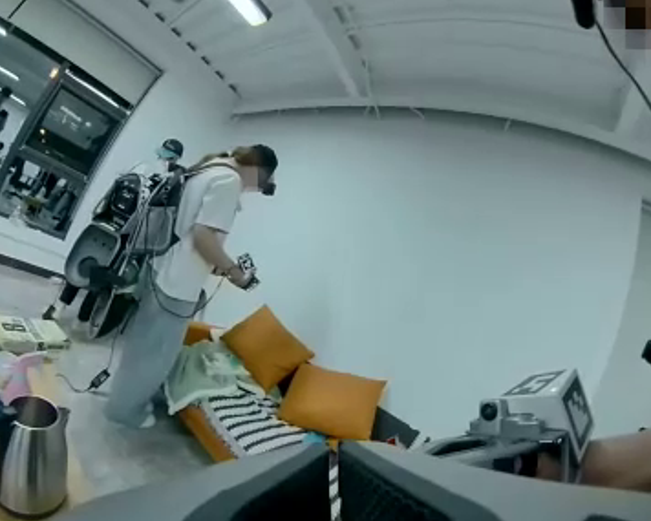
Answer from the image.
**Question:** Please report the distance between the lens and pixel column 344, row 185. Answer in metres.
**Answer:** Approximately 2.114 metres.

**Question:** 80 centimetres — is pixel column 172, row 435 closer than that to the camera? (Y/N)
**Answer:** N

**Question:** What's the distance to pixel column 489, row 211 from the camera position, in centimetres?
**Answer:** That's 154.7 centimetres.

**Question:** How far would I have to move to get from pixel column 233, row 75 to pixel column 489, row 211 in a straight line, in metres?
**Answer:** 3.074 metres

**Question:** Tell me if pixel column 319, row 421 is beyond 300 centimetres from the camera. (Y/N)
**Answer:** N

